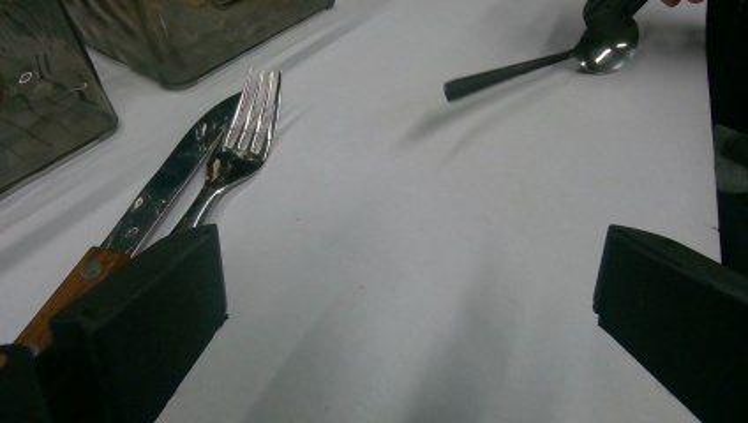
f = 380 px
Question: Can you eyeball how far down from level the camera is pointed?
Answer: ~51°.

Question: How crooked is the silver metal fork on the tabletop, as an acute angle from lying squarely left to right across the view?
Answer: ~86°.

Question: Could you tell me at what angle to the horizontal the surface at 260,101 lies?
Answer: ~4°.

